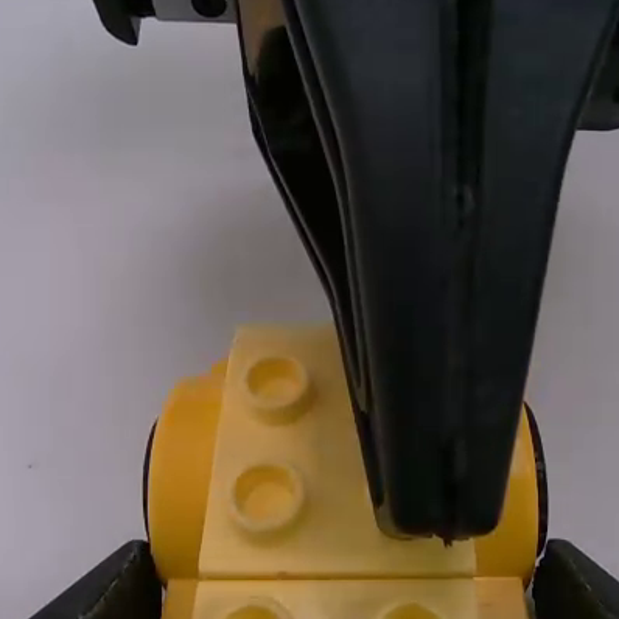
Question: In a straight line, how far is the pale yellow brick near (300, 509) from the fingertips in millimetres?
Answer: 29 millimetres.

